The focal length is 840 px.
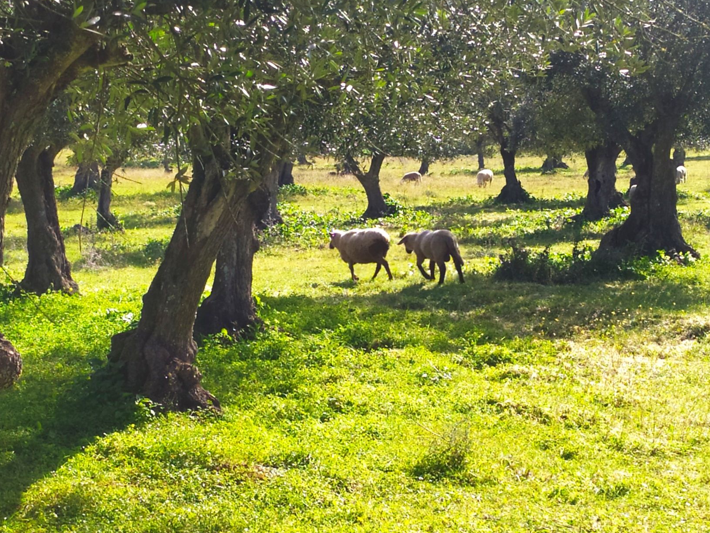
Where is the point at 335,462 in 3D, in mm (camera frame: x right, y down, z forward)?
(-195, 1953, 8375)

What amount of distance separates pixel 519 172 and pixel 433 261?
40.3 meters

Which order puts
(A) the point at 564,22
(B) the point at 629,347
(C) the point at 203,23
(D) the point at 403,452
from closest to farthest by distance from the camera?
(C) the point at 203,23 < (A) the point at 564,22 < (D) the point at 403,452 < (B) the point at 629,347

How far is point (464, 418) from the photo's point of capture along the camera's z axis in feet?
31.8

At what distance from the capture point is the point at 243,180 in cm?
969

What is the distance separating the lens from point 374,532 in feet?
22.6

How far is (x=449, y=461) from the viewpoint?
823 cm

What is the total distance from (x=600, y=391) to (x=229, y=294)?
5.96 meters

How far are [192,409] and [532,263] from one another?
10802mm

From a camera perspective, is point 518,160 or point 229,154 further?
point 518,160

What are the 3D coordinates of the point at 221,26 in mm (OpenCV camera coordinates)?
(-821, -1476, 5186)

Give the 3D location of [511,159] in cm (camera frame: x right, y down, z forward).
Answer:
(710, -484, 3791)

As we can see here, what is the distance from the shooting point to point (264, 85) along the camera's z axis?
5.56 m

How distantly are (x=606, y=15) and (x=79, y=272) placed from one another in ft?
61.9

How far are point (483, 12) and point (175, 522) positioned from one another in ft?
18.0

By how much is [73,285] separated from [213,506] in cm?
1180

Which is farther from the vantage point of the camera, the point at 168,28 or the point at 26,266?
the point at 26,266

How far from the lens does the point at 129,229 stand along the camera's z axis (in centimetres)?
3164

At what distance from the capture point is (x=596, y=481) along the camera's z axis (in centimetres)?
789

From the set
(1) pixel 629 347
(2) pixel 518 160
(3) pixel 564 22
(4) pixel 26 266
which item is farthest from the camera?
(2) pixel 518 160

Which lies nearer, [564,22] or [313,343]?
[564,22]

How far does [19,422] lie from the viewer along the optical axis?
9602 mm

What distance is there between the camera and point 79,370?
37.7 ft
